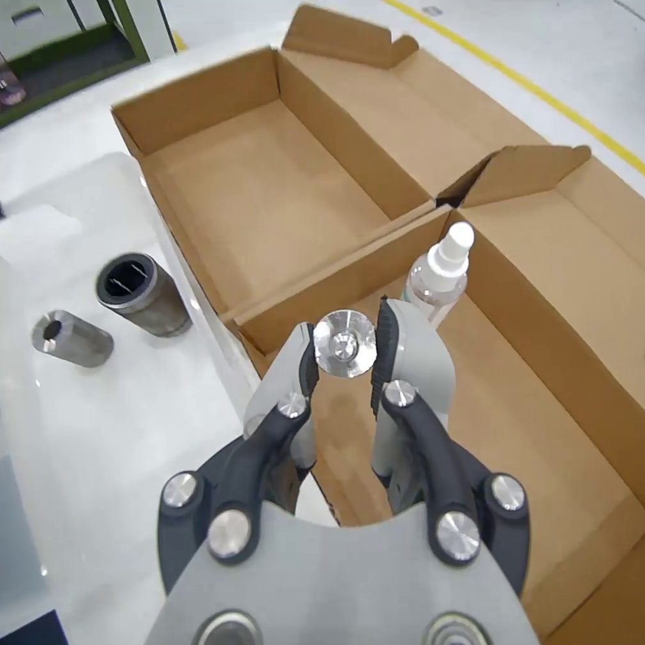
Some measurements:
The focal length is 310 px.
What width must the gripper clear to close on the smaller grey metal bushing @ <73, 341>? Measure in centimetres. Probably around 3.8 cm.
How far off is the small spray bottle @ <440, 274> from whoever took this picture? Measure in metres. It's 0.187 m away.
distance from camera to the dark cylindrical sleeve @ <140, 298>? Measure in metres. I'd estimate 0.230 m.
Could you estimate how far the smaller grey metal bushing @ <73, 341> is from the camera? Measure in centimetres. Roughly 24.4 cm from the viewpoint.
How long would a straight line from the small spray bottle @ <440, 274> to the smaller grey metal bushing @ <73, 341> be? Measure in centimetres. Somewhere around 29.7 cm.
